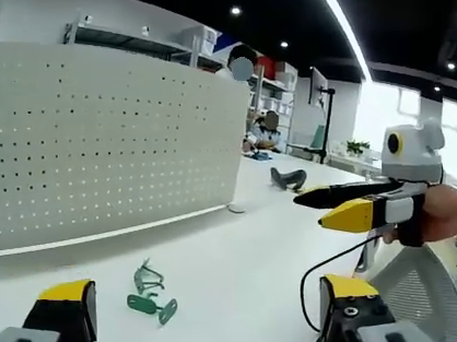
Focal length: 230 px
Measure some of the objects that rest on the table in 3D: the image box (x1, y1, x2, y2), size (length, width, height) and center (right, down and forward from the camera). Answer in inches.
green plastic clip: [127, 294, 178, 326]; [2.8, 1.2, 0.8]; [-3.9, 7.5, 10.3] in

